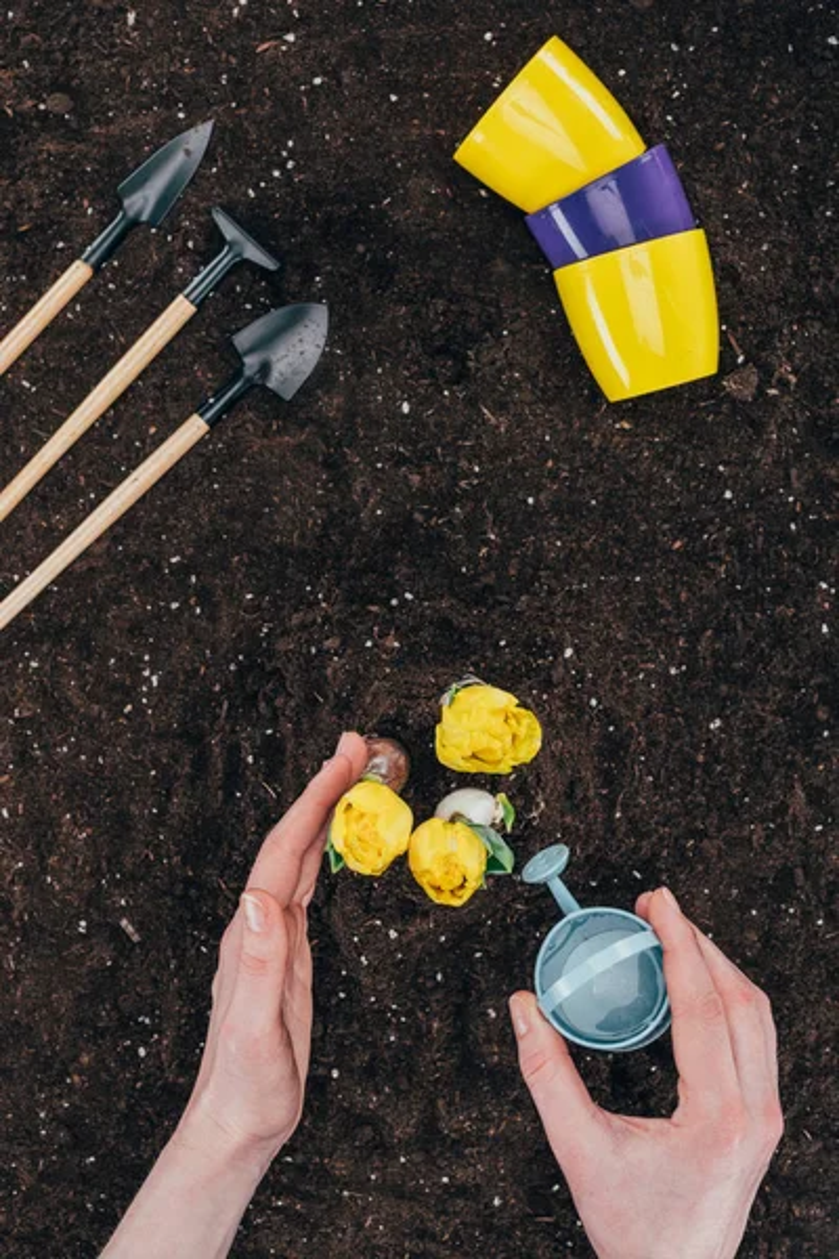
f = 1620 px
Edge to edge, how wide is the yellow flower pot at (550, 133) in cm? 7.2 cm
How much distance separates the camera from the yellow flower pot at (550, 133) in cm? 73.1 cm
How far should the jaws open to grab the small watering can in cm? 5.6 cm
